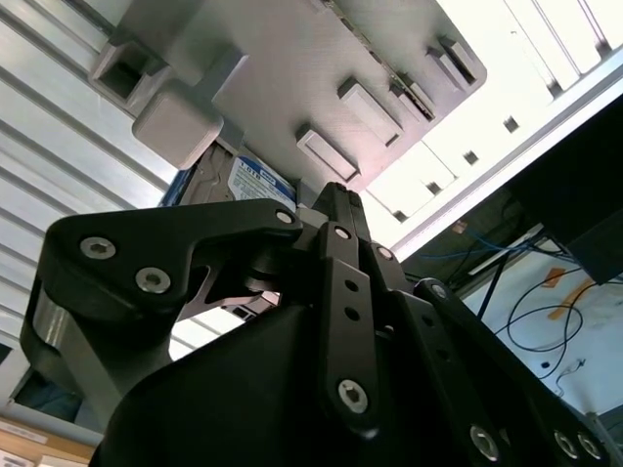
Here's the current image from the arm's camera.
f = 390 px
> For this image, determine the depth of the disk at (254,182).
28 cm
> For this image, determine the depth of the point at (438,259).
142 cm
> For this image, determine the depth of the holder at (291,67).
28 cm
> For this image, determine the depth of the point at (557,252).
121 cm
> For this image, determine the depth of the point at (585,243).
97 cm
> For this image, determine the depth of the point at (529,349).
154 cm
